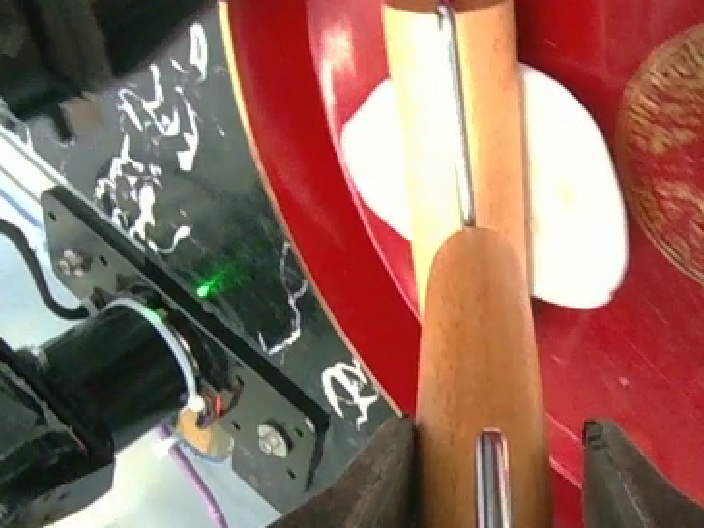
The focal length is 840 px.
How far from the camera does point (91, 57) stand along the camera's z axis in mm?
192

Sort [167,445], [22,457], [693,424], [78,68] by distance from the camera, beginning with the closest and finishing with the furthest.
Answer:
[78,68]
[693,424]
[22,457]
[167,445]

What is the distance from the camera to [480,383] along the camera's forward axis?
0.146 meters

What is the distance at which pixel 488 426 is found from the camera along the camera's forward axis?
5.40 inches

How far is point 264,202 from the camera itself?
34.2 cm

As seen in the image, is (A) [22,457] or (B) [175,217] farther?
(B) [175,217]

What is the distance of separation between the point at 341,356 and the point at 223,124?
10.3cm

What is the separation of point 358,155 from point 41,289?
251 millimetres

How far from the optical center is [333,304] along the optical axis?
11.47 inches

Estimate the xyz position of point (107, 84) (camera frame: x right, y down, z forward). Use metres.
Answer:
(-0.052, -0.039, 0.200)

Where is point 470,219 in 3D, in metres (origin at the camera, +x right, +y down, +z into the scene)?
(0.029, -0.011, 0.201)

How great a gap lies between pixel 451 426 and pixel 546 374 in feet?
0.461

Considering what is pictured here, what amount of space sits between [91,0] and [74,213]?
0.276 m

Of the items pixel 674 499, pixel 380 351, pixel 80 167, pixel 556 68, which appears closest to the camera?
pixel 674 499

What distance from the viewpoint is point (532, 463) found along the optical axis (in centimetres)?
11.3

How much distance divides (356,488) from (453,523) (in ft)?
0.047

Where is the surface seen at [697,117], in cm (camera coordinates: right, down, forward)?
(8.2, -3.5, 19.1)

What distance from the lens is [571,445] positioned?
275mm

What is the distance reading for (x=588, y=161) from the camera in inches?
8.28

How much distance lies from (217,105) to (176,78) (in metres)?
0.022

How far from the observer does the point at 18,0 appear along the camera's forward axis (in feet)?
0.591

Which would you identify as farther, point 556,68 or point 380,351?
point 380,351
